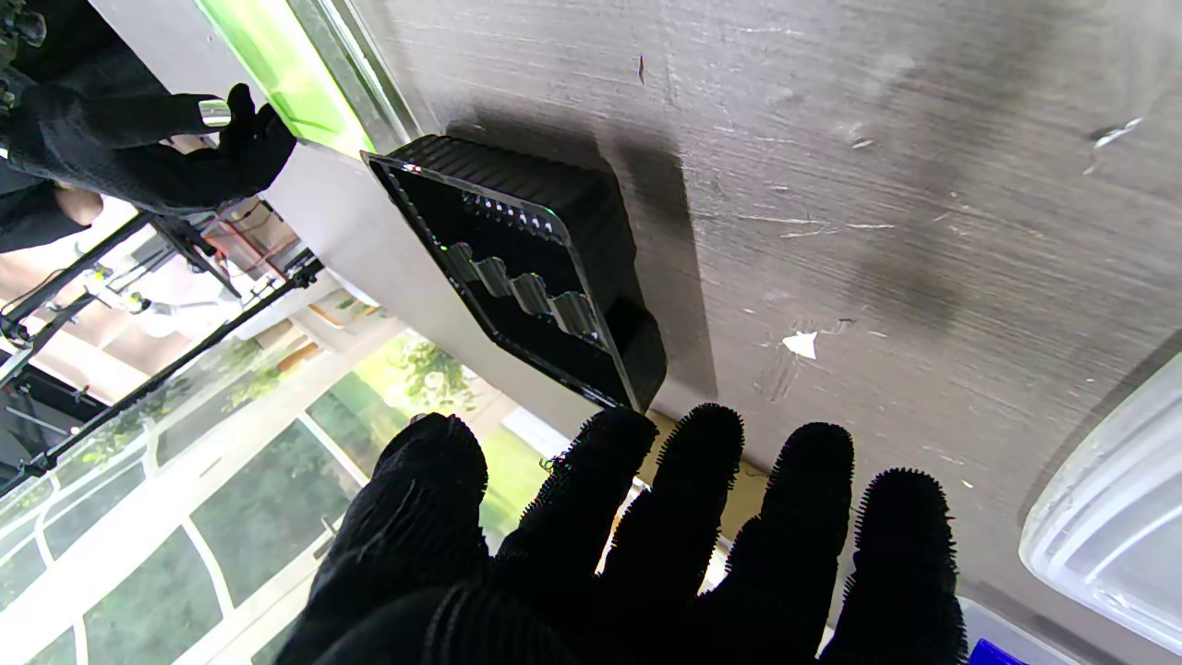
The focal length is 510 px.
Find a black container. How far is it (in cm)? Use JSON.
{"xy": [482, 229], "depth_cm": 27.6}
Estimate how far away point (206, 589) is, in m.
0.64
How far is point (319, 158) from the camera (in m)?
0.46
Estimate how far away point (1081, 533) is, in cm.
14.8
